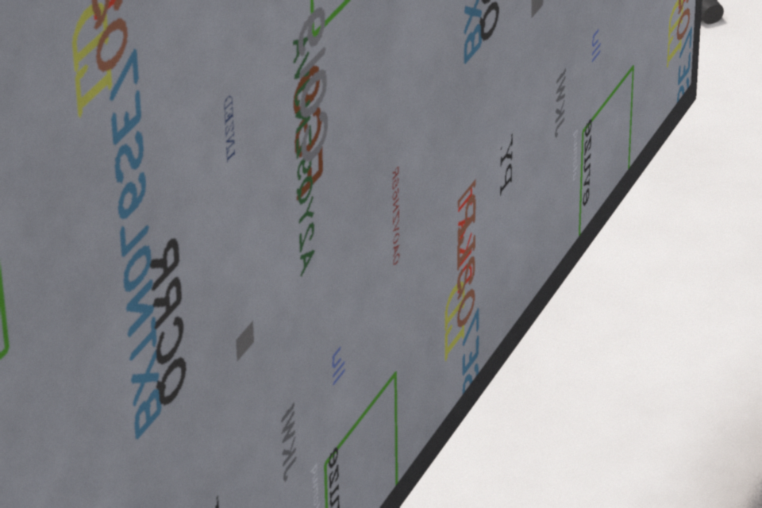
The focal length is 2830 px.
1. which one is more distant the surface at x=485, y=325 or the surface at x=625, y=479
surface at x=625, y=479
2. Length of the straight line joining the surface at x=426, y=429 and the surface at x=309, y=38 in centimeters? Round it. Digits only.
18
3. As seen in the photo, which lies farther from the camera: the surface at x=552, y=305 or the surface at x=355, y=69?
surface at x=552, y=305
